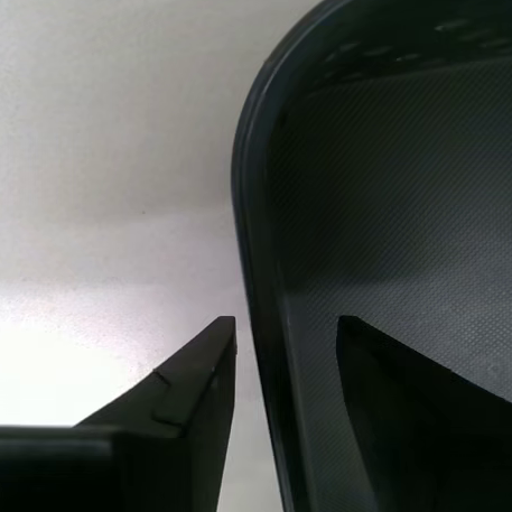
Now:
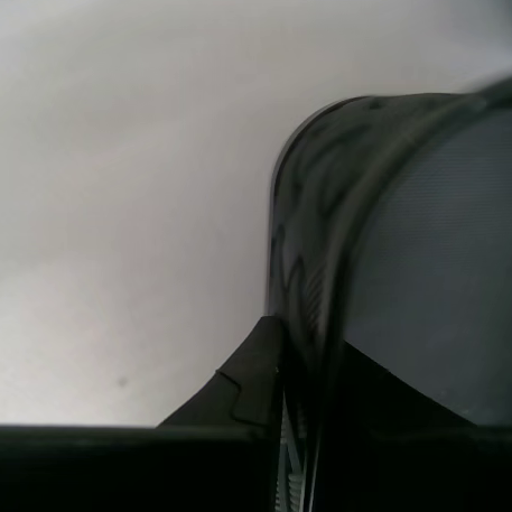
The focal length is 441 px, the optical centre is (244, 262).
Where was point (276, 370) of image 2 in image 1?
on the gripper
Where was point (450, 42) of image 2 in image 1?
out of view
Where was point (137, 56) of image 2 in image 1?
out of view
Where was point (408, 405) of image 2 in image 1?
on the gripper
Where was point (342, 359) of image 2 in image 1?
on the gripper
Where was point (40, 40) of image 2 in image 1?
out of view
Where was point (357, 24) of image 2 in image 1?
out of view
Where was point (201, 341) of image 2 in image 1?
out of view
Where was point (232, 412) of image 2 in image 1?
on the gripper
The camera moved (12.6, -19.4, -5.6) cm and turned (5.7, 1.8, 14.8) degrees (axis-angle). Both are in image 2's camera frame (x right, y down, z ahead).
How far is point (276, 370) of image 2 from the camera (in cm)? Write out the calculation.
Match in image 1: it moves with the camera, so can't triangulate
Estimated depth ≈ 7.4 cm
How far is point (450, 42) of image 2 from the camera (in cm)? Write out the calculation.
Match in image 1: out of view, so can't triangulate
Estimated depth ≈ 17.2 cm
